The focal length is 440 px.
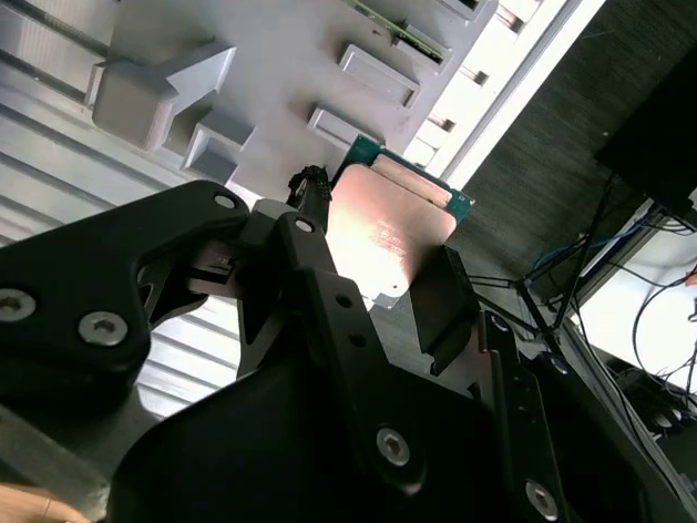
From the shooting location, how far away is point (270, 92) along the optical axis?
314mm

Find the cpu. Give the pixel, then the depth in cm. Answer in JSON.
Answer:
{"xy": [389, 233], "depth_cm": 15.2}

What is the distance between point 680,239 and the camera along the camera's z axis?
1.19 metres

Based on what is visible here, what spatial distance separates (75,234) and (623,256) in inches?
55.04

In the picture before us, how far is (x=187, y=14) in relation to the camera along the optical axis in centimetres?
28.8

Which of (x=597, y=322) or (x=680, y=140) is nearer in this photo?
(x=680, y=140)

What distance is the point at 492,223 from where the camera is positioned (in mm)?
1311

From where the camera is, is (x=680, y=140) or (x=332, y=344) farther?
(x=680, y=140)

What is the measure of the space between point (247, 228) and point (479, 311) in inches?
2.71

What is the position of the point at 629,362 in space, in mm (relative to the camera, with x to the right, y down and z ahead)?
(936, 337, 1447)

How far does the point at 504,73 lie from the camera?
1.024 ft

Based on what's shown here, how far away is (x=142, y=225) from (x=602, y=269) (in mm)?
1385

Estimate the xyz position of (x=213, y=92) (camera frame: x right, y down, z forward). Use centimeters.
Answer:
(-9.7, -12.2, 31.4)

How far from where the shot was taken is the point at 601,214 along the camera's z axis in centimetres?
122.6

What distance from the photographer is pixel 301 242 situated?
0.347ft

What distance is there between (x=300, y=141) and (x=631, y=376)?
1706 millimetres

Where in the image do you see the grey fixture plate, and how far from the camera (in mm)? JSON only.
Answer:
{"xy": [274, 62], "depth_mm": 303}

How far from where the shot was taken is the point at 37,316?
0.06 metres
